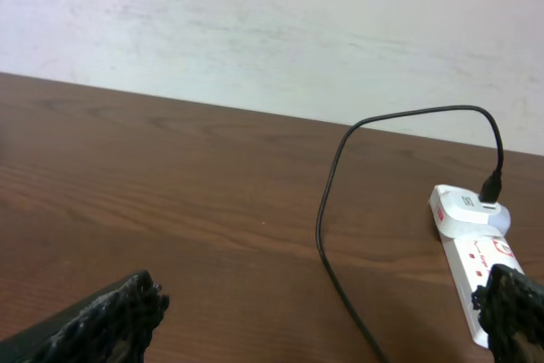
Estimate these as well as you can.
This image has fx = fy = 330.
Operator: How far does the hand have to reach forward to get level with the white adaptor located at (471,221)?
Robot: 21.7cm from the fingertips.
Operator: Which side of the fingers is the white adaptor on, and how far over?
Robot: Around 16.2cm to the right.
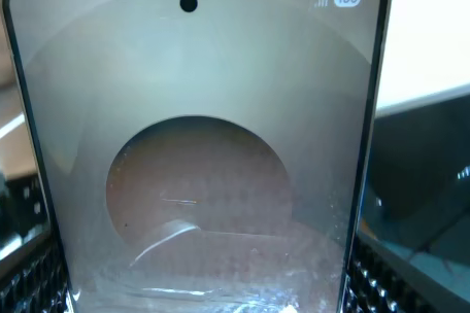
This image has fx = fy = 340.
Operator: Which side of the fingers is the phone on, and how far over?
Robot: Around 0.3cm to the left.
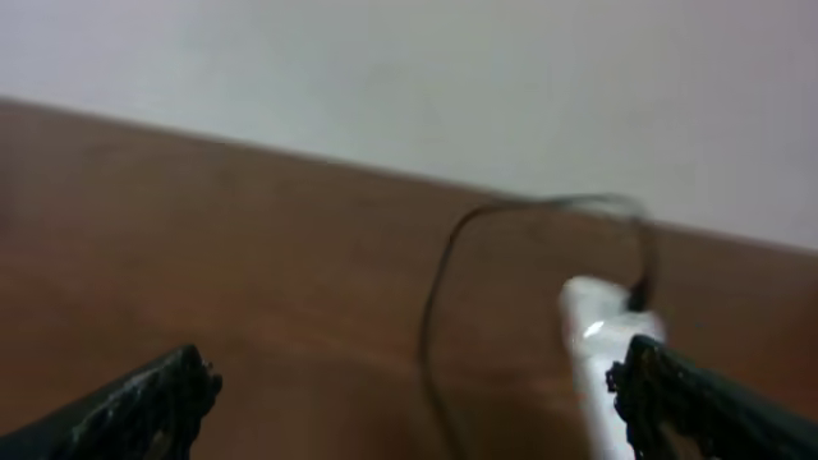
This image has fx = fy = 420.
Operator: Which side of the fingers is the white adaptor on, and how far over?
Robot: Around 16.3cm to the right.
